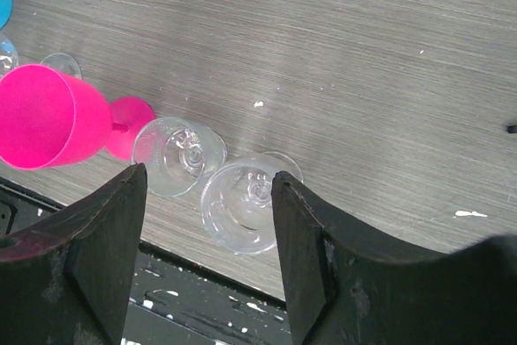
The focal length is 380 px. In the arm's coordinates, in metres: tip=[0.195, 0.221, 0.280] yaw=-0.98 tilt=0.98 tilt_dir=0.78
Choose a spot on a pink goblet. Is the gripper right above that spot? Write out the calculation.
Pink goblet: pixel (53, 121)
Going straight down, the gripper lands at: (279, 168)
Error right in the image ≈ -0.194 m
Error up in the image ≈ 0.045 m
Image right, in the arm's axes = (cos(yaw), sin(yaw)) = (cos(-0.98), sin(-0.98)) = (0.557, -0.830)
Image up, in the arm's axes = (-sin(yaw), cos(yaw)) = (0.830, 0.557)
Move = error right × image right + error up × image up = -0.194 × (0.557, -0.830) + 0.045 × (0.830, 0.557) = (-0.071, 0.186) m
New position = tip + move = (0.195, 0.221) + (-0.071, 0.186) = (0.124, 0.407) m
Distance to move = √((-0.071)² + 0.186²) = 0.199 m
Lined up (within 0.02 m)? 0.199 ≥ 0.02, so no
